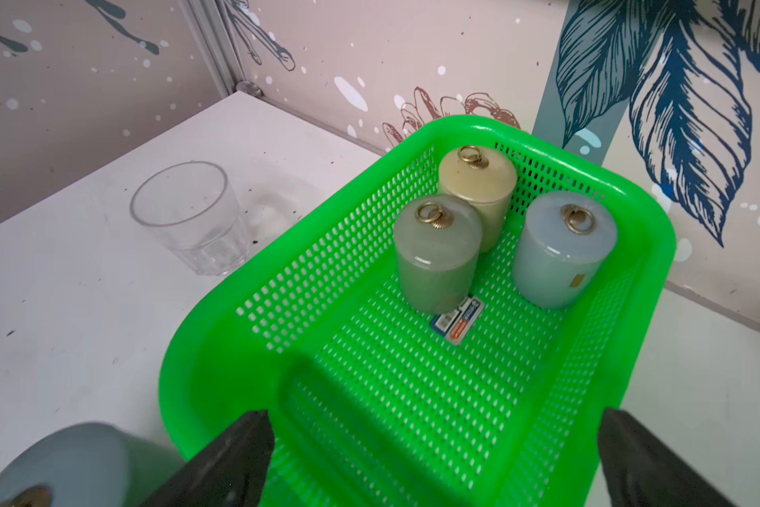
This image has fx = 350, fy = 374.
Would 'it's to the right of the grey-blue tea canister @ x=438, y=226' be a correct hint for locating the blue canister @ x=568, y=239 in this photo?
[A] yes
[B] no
A
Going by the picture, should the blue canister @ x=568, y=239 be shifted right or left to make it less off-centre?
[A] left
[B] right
A
